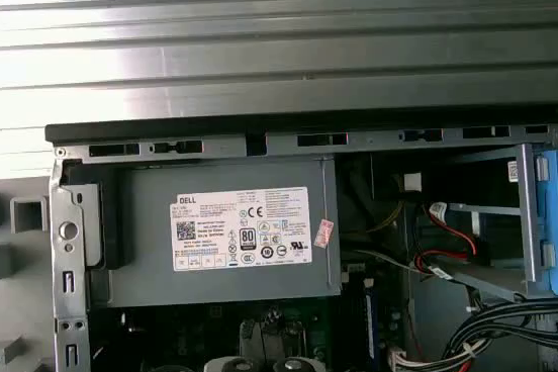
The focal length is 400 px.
Input: Set the gripper width for the labelled power supply at (x=225, y=233): how wide is it (m)? Tell me briefly.
Output: The real-world width of the labelled power supply at (x=225, y=233) is close to 0.077m.
Input: What depth does the camera see the labelled power supply at (x=225, y=233) at (m)? Tell me briefly.
Output: From where the picture was taken, the labelled power supply at (x=225, y=233) is about 0.223m away.
Input: What is the true length of the labelled power supply at (x=225, y=233), not its size in pixels (m)? Tell me briefly.
Output: The estimate for the length of the labelled power supply at (x=225, y=233) is 0.112m.
